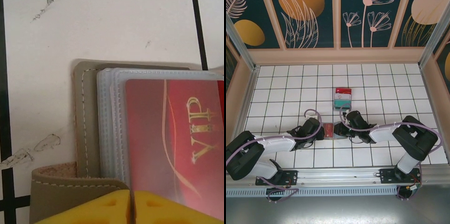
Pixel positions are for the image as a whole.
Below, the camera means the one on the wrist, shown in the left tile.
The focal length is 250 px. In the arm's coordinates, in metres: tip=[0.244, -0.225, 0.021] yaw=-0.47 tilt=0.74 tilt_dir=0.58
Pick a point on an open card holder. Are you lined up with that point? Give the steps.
Open card holder: at (87, 123)
Going straight down, the gripper lands at: (118, 196)
Offset right in the picture ≈ -0.015 m
Offset up in the picture ≈ 0.030 m
Picture right, in the arm's axes = (cos(yaw), sin(yaw)) = (cos(-0.47), sin(-0.47)) = (0.892, -0.453)
Picture up, in the arm's axes = (-sin(yaw), cos(yaw)) = (0.453, 0.892)
Move = offset right * picture right + offset up * picture up = -0.015 * (0.892, -0.453) + 0.030 * (0.453, 0.892) = (0.000, 0.034) m
New position = tip + move = (0.244, -0.225) + (0.000, 0.034) = (0.244, -0.191) m
Length of the move = sqrt(0.000^2 + 0.034^2) = 0.034 m
Lined up (within 0.02 m)? 0.034 >= 0.02, so no
